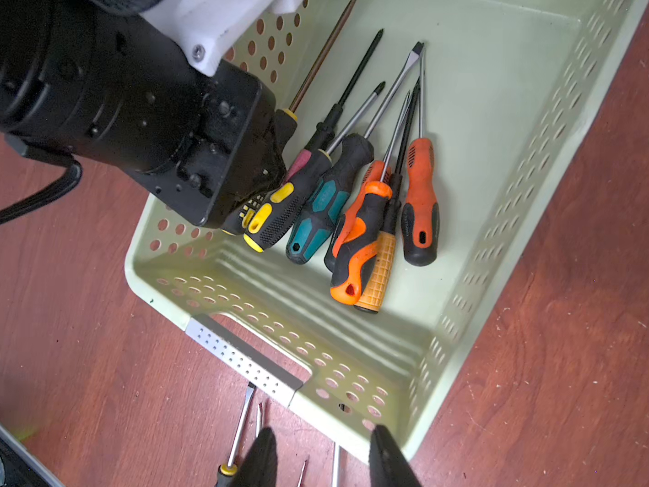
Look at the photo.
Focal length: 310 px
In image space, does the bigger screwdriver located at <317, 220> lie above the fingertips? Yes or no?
yes

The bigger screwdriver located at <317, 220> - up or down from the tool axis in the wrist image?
up

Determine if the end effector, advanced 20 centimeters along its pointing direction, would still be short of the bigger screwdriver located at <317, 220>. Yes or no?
no

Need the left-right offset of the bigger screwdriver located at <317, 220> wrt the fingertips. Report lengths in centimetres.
left 1.0 centimeters

